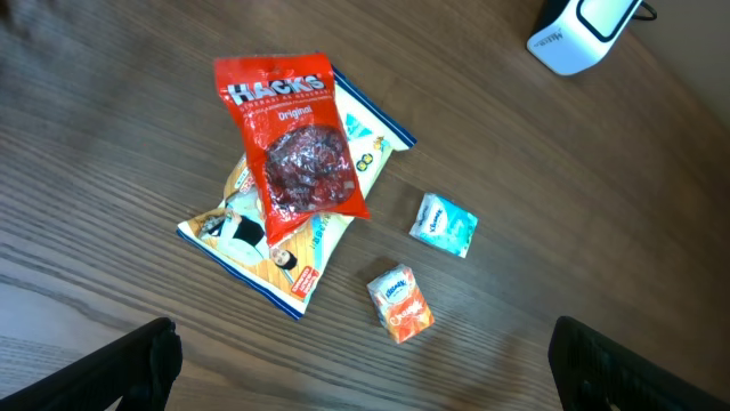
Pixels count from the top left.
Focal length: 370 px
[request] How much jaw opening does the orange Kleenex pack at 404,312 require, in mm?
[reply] It's about 52 mm across.
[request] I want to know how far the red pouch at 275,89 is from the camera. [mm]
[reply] Close to 318 mm.
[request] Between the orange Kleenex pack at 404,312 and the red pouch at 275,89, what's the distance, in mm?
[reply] approx 259 mm
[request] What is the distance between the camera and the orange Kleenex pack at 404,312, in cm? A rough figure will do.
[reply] I'd say 40 cm.
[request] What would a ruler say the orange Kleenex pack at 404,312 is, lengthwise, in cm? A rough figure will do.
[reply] 8 cm, roughly.
